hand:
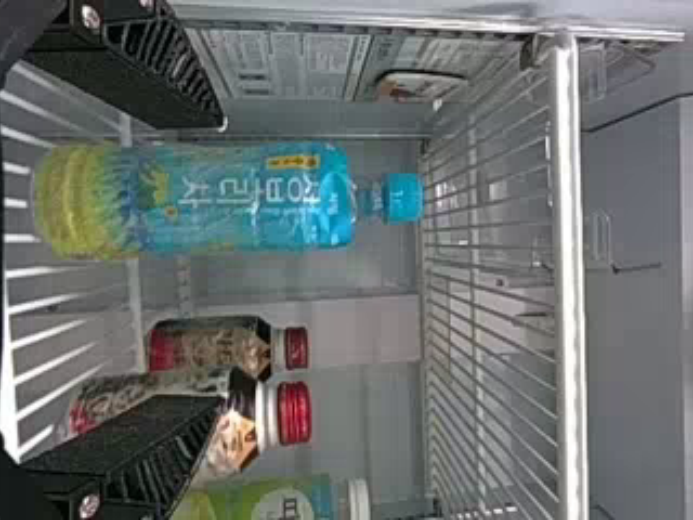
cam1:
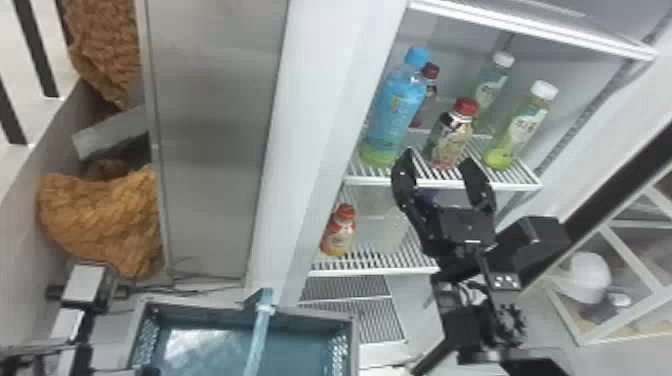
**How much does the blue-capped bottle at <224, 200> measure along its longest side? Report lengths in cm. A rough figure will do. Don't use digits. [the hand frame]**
twenty centimetres

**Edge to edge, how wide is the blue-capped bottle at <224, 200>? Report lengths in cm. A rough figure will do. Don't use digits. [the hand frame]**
six centimetres

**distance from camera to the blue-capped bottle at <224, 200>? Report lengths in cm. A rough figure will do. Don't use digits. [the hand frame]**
twenty-five centimetres

